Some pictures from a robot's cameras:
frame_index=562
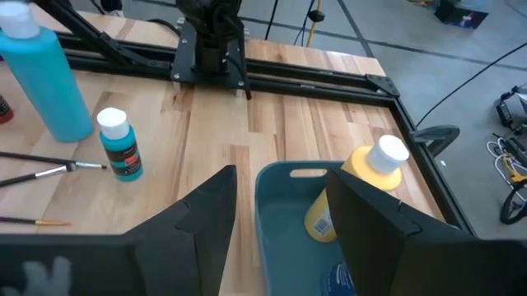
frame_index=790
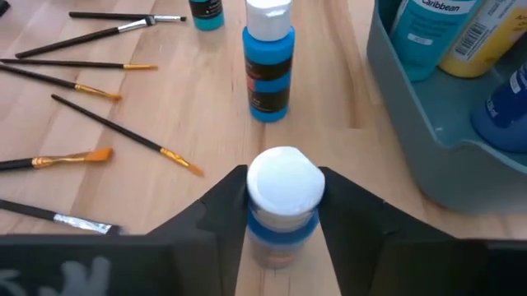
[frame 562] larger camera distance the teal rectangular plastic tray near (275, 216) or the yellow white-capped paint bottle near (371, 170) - The teal rectangular plastic tray
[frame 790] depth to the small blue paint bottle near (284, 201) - 3.4 inches
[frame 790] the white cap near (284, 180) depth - 3.6 inches
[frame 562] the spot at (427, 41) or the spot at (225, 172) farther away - The spot at (427, 41)
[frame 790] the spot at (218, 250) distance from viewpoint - 2.5 inches
